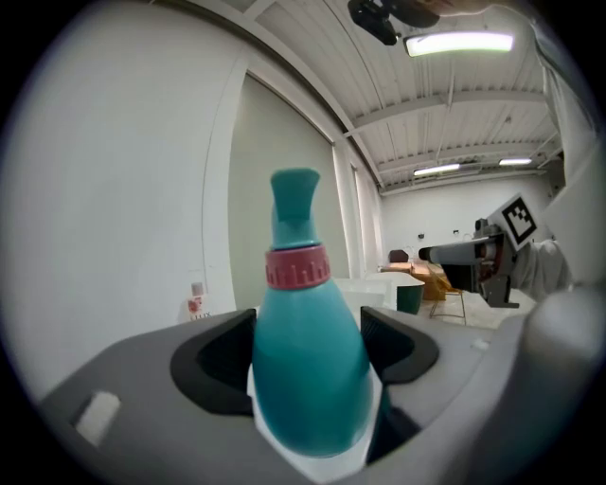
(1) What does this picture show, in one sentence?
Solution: A gripper holds an upright bottle in a large indoor room, with another robotic device and some furniture in the background.
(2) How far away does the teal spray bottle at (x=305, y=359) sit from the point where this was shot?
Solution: 5.6 centimeters
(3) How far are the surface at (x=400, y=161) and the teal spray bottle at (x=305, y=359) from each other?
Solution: 395.5 centimeters
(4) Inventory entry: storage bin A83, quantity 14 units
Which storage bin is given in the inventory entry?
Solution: The storage bin is A83.
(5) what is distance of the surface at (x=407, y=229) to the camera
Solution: 369.3 centimeters
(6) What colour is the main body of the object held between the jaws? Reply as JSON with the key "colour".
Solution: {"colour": "teal"}
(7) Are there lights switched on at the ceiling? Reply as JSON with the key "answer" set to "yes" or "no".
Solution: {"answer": "yes"}
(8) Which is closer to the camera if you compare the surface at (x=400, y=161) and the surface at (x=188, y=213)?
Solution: the surface at (x=188, y=213)
